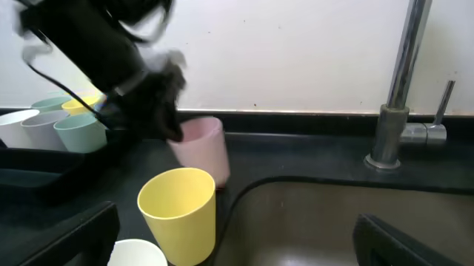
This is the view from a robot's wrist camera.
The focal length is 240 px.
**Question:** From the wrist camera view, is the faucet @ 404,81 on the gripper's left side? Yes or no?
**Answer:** no

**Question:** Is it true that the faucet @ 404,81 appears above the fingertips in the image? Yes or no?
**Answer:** yes

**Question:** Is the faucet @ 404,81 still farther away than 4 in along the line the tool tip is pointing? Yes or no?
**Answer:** yes

